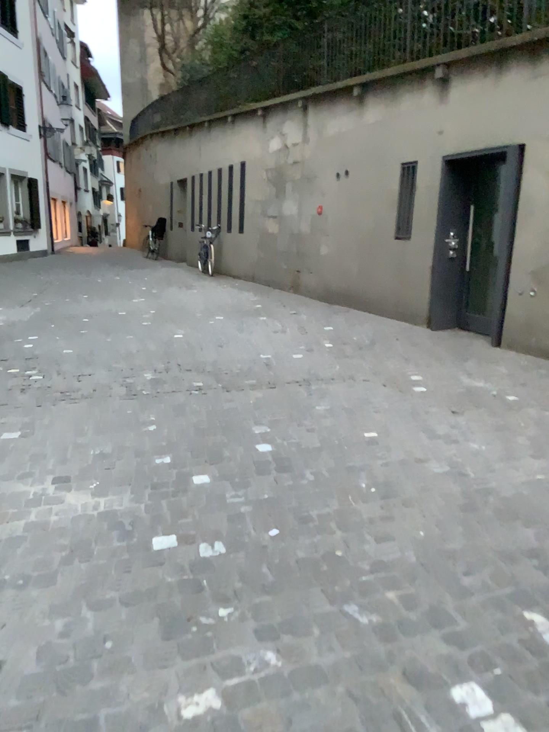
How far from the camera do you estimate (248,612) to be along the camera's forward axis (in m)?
2.04

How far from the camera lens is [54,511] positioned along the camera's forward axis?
2.79 meters

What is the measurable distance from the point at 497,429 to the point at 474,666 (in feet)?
7.28

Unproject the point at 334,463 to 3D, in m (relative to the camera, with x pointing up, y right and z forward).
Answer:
(-0.57, 0.33, 3.29)

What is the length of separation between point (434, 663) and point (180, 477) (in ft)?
5.54

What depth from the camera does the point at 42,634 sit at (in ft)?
6.38

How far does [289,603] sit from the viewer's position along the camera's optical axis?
6.83 ft

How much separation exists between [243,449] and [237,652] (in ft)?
5.61

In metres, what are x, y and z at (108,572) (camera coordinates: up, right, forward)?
(-0.81, -0.63, 2.30)

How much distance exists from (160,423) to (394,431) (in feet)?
4.96

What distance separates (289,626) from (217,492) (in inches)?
42.7

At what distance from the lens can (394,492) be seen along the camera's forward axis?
2.94 m

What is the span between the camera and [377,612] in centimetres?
202

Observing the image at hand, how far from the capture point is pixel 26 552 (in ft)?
8.07

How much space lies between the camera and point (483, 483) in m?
3.01

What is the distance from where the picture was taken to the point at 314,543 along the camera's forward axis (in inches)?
97.6

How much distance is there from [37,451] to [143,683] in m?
2.08

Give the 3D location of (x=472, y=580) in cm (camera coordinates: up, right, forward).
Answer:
(-81, 72, 219)
